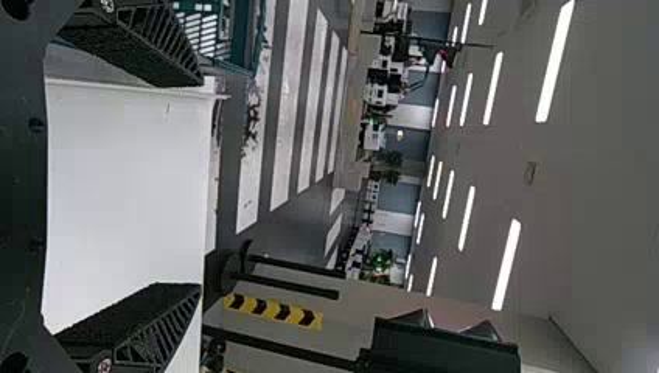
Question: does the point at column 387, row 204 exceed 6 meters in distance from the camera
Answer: yes

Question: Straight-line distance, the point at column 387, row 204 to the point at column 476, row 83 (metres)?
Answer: 6.70 meters

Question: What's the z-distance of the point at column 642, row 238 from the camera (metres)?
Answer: 2.07 meters

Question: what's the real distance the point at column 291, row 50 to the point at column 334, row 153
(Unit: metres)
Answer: 3.37 meters

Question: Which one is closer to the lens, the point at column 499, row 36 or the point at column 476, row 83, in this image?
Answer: the point at column 499, row 36

